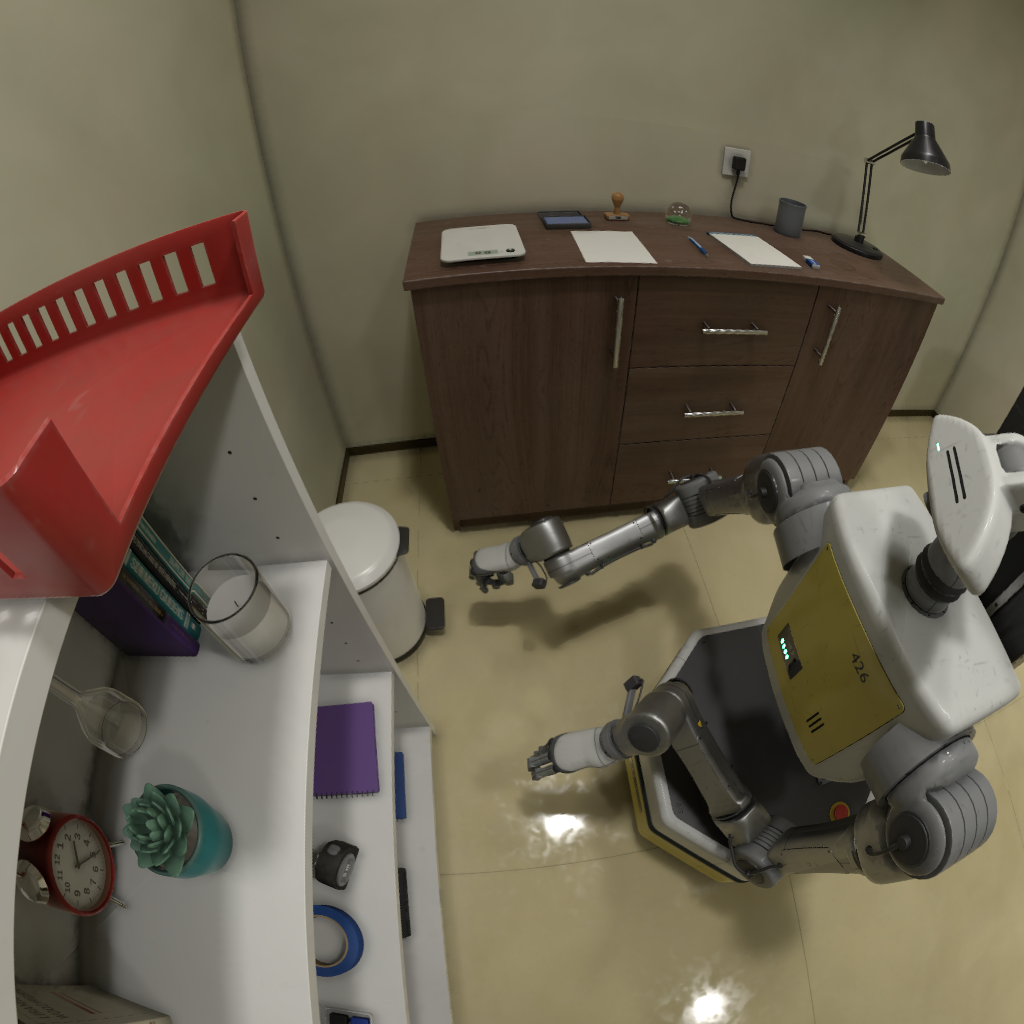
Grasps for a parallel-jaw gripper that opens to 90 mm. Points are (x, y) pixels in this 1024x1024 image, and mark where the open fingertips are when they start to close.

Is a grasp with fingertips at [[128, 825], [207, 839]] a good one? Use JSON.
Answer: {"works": true}

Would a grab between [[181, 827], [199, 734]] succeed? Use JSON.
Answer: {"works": false, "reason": "finger_hits_object"}

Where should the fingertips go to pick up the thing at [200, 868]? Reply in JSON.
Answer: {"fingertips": [[169, 881], [175, 778]]}

